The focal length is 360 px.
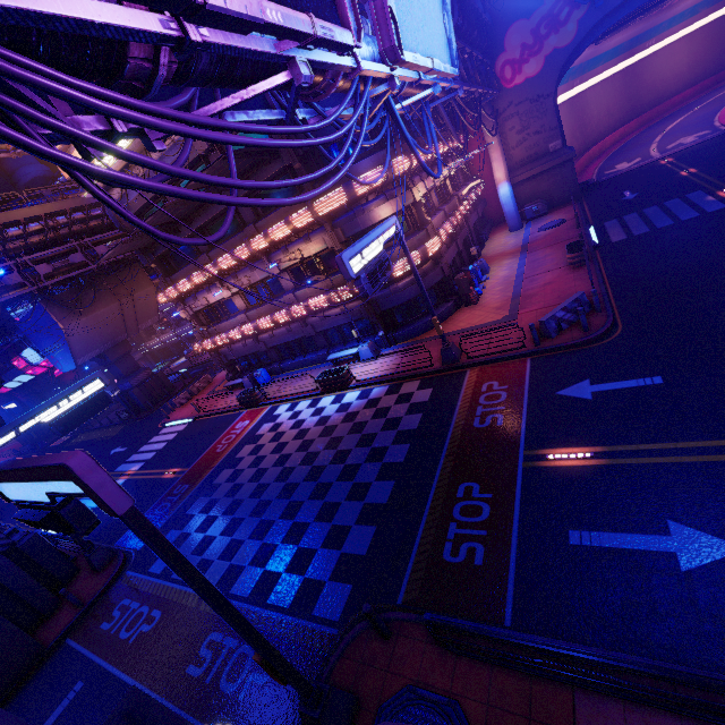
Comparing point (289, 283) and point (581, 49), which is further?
point (581, 49)

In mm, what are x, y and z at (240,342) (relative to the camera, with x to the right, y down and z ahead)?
(-9642, -1570, 28703)

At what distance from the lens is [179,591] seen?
12.9 metres

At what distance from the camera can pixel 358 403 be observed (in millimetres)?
18781

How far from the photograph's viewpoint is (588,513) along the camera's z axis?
8.66 metres

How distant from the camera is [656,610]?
6629 mm

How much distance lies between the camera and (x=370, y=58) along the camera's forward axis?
949 cm

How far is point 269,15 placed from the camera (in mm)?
4293

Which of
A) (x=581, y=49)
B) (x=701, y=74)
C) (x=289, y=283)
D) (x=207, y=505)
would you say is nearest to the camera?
(x=207, y=505)

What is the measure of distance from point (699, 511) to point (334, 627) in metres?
8.70

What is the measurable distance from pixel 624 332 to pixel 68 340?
41.8 metres

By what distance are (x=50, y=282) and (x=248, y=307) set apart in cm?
1704

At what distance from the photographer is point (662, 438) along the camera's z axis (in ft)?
30.9

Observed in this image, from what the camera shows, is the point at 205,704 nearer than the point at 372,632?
No

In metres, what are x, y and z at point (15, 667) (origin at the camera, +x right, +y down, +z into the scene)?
(-12.03, 10.57, 12.55)

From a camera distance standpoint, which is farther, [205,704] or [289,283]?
[289,283]

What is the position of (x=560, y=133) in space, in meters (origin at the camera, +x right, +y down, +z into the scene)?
(16.90, -19.62, 31.00)

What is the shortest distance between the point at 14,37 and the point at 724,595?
12294mm

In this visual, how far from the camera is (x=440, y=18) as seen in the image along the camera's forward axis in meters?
11.8

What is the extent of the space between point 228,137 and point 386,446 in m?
11.9

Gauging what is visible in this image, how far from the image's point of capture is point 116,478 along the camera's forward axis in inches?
1025

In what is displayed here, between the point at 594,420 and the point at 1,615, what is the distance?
72.4 feet

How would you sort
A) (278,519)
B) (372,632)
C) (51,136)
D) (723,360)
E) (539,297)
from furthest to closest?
(539,297) → (278,519) → (723,360) → (372,632) → (51,136)
